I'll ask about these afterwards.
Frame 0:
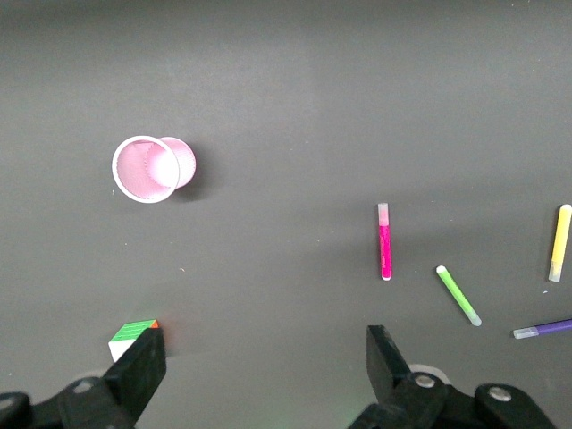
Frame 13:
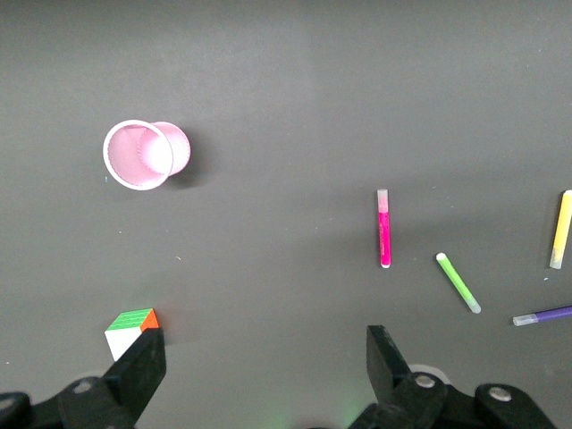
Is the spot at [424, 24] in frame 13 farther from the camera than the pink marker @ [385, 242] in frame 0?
No.
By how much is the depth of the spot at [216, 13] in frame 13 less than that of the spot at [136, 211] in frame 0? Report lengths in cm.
9.2 centimetres.
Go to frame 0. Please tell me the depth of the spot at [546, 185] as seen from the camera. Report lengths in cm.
55.4 centimetres.
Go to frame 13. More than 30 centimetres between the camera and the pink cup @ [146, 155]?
Yes.
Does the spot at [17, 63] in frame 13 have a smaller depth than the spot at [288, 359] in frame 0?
Yes.
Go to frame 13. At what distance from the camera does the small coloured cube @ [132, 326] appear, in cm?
57.6 centimetres.
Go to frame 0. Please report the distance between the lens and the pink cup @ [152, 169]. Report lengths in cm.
54.9 centimetres.
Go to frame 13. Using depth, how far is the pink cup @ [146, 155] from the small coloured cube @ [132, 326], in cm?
28.5 centimetres.
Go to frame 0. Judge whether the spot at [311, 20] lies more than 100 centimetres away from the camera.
No.
